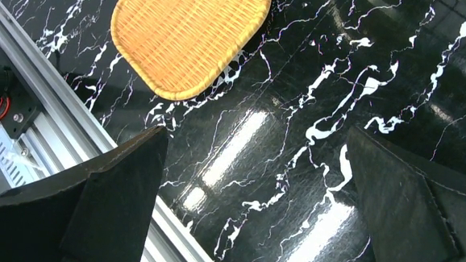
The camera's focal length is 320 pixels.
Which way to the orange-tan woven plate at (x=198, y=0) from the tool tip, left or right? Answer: left
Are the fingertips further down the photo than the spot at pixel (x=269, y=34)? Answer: yes
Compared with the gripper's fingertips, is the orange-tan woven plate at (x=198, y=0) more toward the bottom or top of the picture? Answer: top
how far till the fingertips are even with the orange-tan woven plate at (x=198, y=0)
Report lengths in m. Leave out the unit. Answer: 0.280
